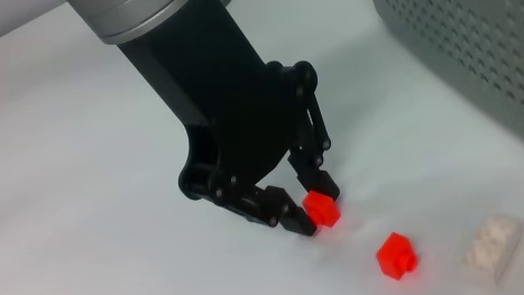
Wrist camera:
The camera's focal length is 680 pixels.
[request] How wide do my fingers need to spread to hold the small red block in inches? Just the number.
[reply] 0.9
